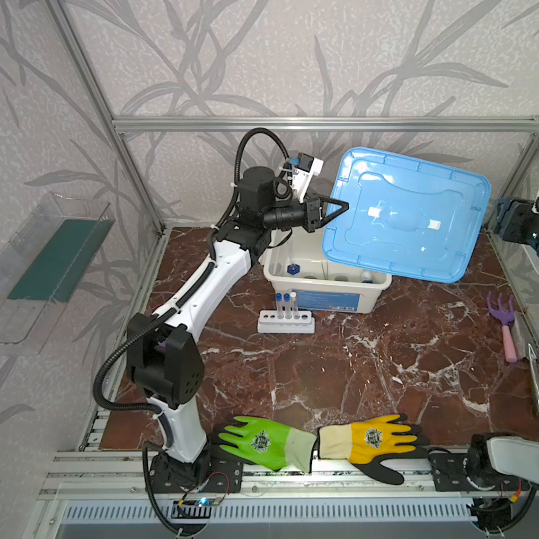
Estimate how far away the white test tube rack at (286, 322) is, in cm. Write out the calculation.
Opposite edges: (257, 322), (316, 322)
Physical size ≈ 16.3 cm
Size in the image = 316 - 257 = 59 px
Focal length ≈ 350 px
Depth = focal length × physical size / size in the image = 350 × 16.3 / 59 = 96.7 cm
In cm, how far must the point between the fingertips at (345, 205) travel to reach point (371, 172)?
8.5
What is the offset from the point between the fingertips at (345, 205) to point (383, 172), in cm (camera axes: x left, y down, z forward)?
-7.8, -6.6, -1.4
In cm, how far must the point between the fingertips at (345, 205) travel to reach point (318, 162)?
11.2
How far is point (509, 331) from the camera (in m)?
0.974
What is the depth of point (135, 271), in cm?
114.6
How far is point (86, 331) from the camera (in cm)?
90.3
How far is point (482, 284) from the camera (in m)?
1.086
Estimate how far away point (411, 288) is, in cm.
108.6
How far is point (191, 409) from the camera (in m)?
0.585
